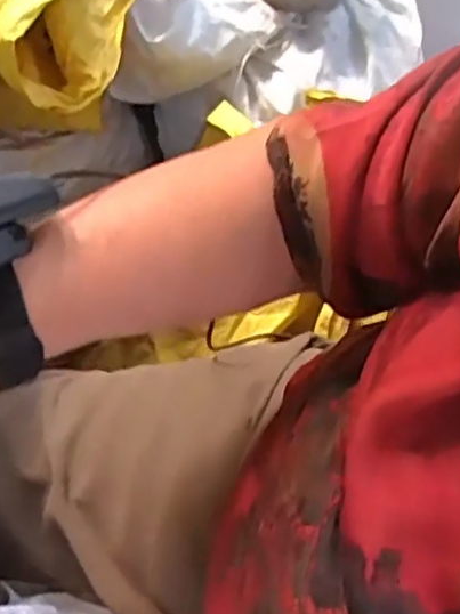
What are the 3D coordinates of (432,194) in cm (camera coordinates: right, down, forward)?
(7.5, -4.2, 27.2)

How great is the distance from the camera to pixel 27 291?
327 millimetres

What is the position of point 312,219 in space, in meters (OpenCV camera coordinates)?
(0.036, -0.039, 0.326)

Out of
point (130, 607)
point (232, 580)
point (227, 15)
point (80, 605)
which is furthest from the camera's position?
point (227, 15)

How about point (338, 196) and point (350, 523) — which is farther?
point (338, 196)

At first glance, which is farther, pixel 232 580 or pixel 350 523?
pixel 232 580

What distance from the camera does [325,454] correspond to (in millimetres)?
333

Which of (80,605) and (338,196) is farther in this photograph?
(80,605)

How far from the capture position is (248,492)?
1.247 ft

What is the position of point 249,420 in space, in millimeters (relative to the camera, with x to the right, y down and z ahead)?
(13, 74, 483)

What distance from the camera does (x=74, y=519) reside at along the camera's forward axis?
50.0 cm

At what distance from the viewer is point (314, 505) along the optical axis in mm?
320

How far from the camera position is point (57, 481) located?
0.505m

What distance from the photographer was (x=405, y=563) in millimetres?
234

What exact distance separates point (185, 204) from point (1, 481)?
0.924 feet

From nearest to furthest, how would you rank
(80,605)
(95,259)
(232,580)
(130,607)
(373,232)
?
(373,232), (95,259), (232,580), (130,607), (80,605)

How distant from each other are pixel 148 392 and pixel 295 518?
20.7 cm

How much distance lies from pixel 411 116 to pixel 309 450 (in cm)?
15.7

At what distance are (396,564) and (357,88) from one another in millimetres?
632

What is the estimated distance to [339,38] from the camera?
0.774 meters

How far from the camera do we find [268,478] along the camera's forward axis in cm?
36.6

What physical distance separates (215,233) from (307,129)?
0.210 ft

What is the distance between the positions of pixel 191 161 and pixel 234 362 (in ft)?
0.676
